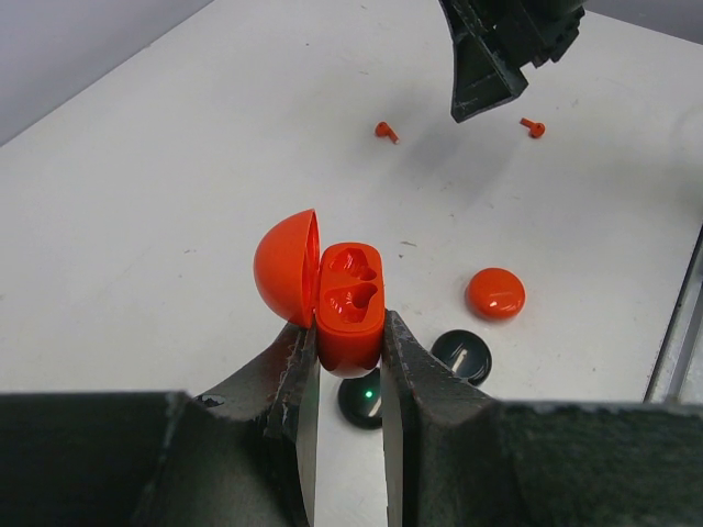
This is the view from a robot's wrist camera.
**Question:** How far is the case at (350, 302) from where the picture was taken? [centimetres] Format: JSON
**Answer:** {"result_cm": 13.2}

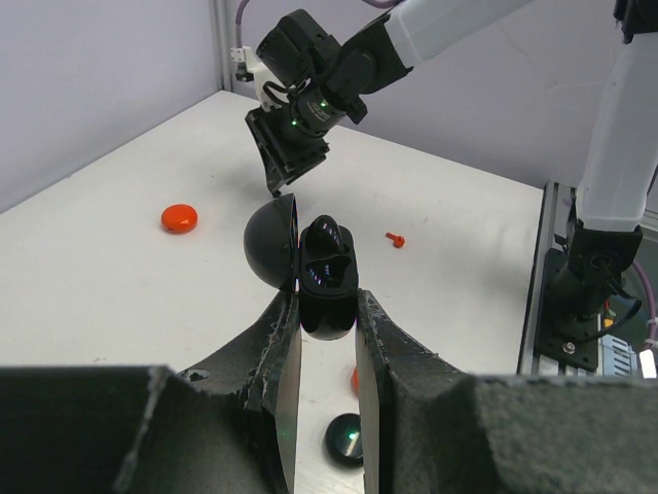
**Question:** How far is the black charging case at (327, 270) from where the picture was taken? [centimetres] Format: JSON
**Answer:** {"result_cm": 13.5}

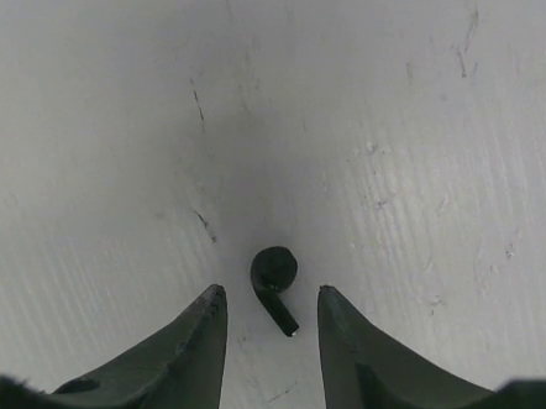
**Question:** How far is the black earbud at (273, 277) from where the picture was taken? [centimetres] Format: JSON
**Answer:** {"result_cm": 16.4}

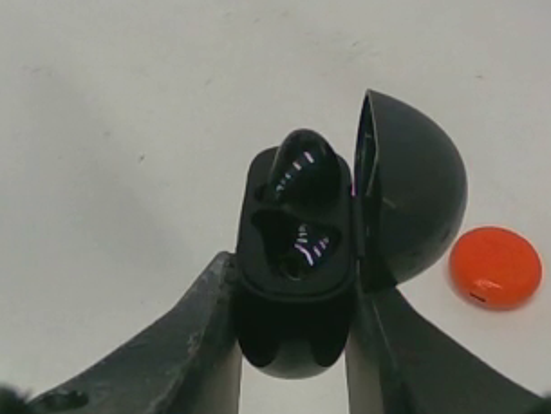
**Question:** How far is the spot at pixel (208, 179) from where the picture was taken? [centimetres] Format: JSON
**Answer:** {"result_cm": 44.0}

